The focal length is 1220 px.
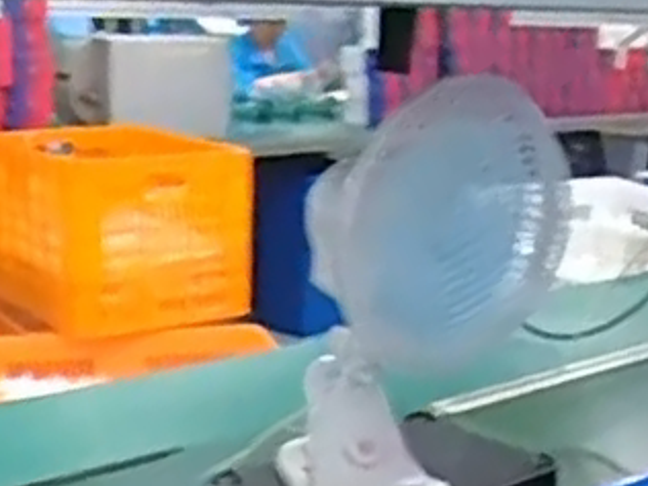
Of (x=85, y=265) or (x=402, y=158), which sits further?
(x=85, y=265)

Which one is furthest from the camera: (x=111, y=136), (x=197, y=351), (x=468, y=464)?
(x=111, y=136)

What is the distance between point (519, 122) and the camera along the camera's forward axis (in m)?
0.871

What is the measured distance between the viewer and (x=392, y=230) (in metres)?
0.955

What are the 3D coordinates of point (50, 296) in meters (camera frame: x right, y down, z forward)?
(-0.592, 0.115, 2.649)

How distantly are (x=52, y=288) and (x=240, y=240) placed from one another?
1.412ft

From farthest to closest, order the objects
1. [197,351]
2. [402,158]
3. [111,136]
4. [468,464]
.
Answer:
1. [111,136]
2. [197,351]
3. [468,464]
4. [402,158]

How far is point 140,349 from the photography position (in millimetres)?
2562

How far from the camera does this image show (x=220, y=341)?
8.196 feet

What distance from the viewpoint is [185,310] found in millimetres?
2787

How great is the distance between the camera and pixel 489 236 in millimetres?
939

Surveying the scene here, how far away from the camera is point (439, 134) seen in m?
0.895

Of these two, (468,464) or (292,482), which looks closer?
(292,482)

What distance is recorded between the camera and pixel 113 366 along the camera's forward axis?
8.516 feet

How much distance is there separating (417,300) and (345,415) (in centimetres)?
11.8

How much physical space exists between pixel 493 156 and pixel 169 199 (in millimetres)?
1893

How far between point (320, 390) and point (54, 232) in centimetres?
180.5

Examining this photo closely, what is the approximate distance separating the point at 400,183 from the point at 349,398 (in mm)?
168

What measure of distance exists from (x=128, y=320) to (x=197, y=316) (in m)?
0.269

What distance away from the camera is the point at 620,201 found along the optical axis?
8.452ft

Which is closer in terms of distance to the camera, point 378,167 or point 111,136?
point 378,167

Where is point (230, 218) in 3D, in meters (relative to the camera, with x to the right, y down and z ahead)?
(-0.210, -0.055, 2.746)

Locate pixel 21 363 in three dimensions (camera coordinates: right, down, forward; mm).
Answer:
(-657, 263, 2661)
